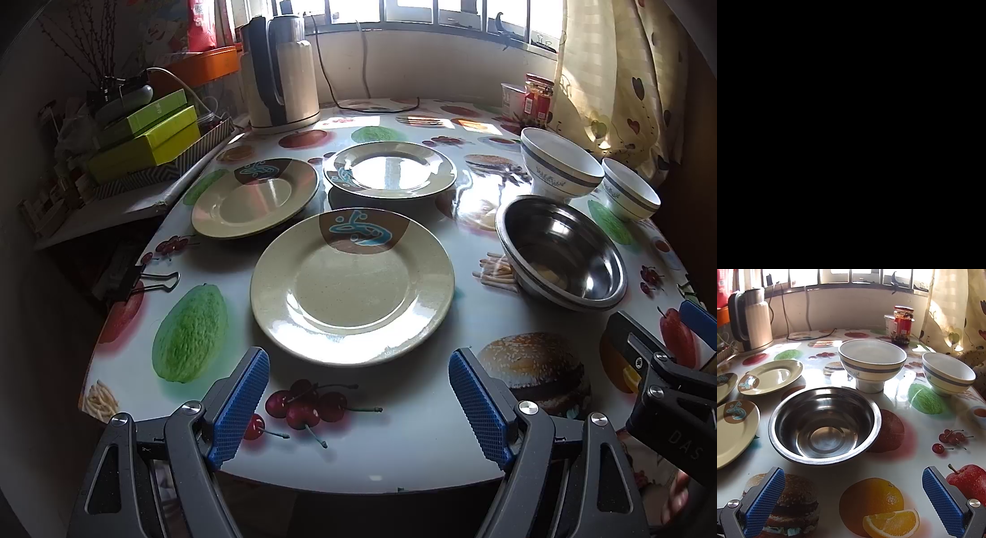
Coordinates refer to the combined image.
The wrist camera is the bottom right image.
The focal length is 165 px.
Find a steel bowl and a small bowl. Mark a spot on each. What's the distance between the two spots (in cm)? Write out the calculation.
Steel bowl: pixel (825, 423), depth ~ 22.3 cm
Small bowl: pixel (946, 377), depth ~ 23.1 cm
Offset across the image ~ 20.4 cm
Depth offset = 23.1 - 22.3 = 0.8 cm
Straight-line distance = sqrt(offset across the image**2 + depth offset**2) = sqrt(20.4**2 + 0.8**2) = 20.4 cm
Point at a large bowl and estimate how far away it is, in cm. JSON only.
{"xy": [871, 364], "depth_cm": 21.6}
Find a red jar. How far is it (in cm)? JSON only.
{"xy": [902, 325], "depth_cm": 45.3}
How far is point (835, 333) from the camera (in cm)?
60.3
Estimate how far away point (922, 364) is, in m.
0.270
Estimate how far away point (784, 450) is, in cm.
14.8
